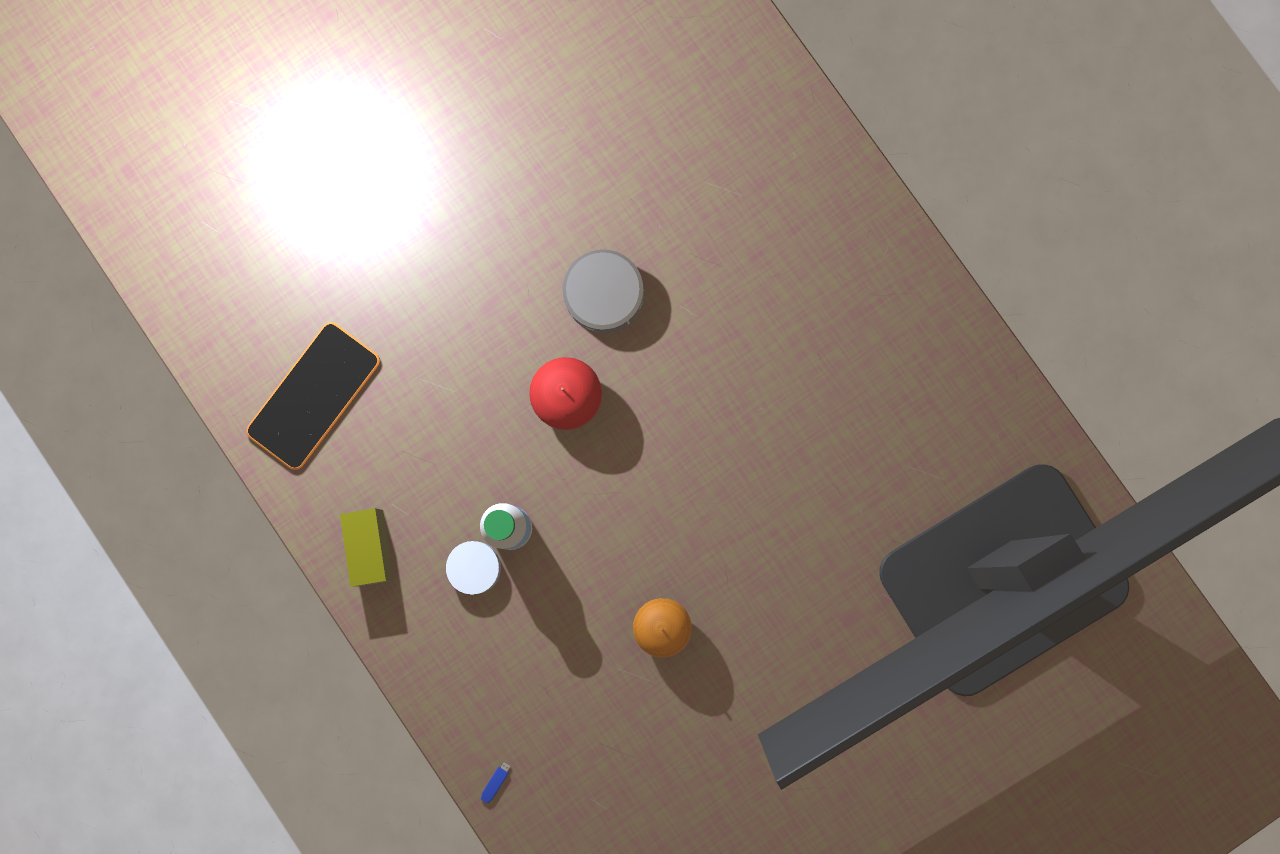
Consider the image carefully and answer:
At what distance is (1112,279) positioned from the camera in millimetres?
2402

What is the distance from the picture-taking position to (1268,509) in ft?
7.75

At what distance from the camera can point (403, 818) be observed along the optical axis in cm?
236.5

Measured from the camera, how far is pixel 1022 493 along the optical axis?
1.70 m

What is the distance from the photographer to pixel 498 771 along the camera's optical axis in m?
1.70

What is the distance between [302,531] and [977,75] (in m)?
1.28

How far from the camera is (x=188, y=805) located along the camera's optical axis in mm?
2378

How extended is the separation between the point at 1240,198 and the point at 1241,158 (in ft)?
0.20

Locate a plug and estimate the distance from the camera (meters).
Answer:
(495, 783), 1.697 meters

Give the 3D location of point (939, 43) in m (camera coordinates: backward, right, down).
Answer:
(-2.444, 0.448, -0.574)

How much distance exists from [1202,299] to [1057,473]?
32.64 inches

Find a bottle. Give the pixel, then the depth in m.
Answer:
(506, 526), 1.622 m

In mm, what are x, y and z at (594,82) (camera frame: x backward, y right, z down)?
(-1768, -49, -373)

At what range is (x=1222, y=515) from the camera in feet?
4.10

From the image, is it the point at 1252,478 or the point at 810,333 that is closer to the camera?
the point at 1252,478

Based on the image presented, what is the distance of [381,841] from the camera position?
2.36 meters

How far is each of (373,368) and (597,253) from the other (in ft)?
0.88

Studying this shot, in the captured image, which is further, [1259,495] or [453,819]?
[453,819]

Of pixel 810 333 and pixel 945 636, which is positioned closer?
pixel 945 636
